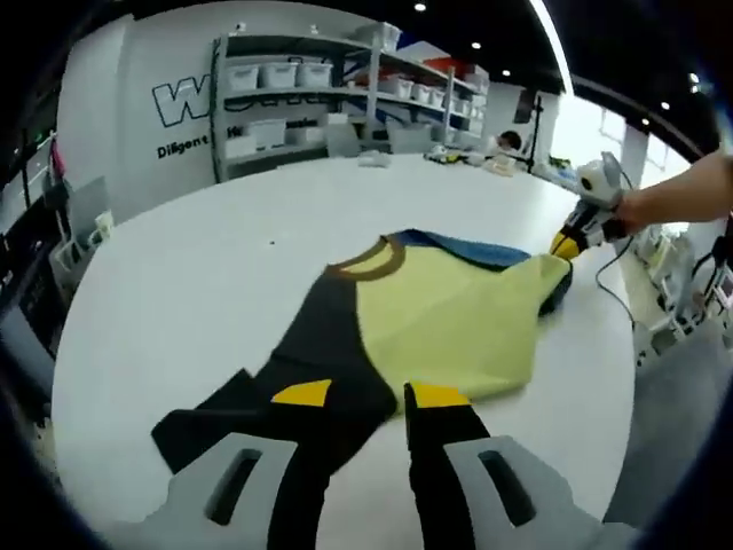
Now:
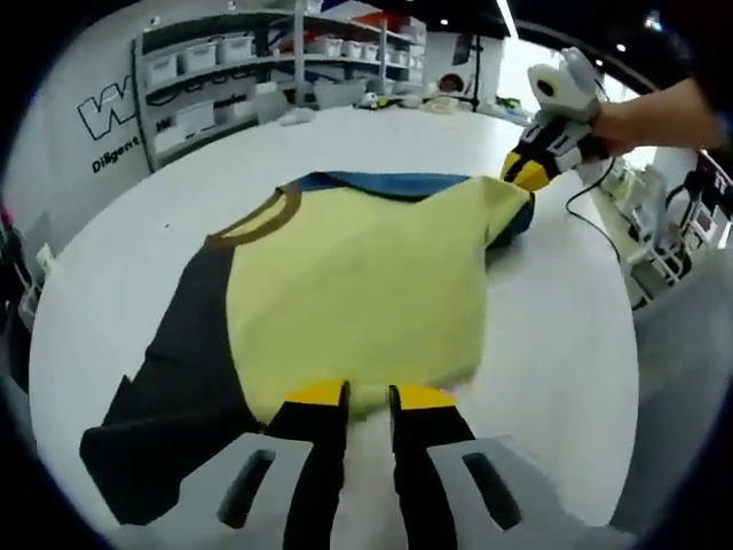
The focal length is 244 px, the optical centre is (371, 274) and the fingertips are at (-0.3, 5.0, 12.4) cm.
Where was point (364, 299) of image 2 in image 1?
[465, 338]
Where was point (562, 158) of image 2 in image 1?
[590, 237]
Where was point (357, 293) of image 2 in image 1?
[461, 334]
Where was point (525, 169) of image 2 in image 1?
[564, 243]
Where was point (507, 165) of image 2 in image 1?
[555, 242]
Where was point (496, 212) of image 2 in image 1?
[546, 282]
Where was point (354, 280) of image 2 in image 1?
[458, 326]
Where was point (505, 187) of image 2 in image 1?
[554, 261]
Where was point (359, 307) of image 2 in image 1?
[461, 343]
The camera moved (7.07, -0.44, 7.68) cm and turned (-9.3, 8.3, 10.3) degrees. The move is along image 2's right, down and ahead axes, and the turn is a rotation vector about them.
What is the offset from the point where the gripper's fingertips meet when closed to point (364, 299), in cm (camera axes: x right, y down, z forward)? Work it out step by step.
Same point in image 1: (465, 338)
Lens distortion: too large to triangulate
Depth by eye ≈ 16.3 cm
Right of the camera = (x - centre x) × depth / focal length = (364 - 371) × 16.3 / 244 = -0.5 cm
Down from the camera = (y - centre y) × depth / focal length = (299 - 274) × 16.3 / 244 = 1.7 cm
From the fingertips = (right, down, depth) - fingertips = (-0.5, 1.7, 16.3) - (-0.3, 5.0, 12.4) = (-0.2, -3.3, 3.9) cm
If I closed now, would that point be between the fingertips? no
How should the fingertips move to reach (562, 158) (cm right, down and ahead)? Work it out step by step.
Same point in image 1: (590, 237)
Lens distortion: too large to triangulate
Depth by eye ≈ 16.8 cm
Right of the camera ≈ 19.4 cm
Down from the camera ≈ -11.7 cm
From the fingertips = (right, down, depth) - fingertips = (19.4, -11.7, 16.8) - (-0.3, 5.0, 12.4) = (19.7, -16.7, 4.4) cm
If I closed now, would that point be between the fingertips? no
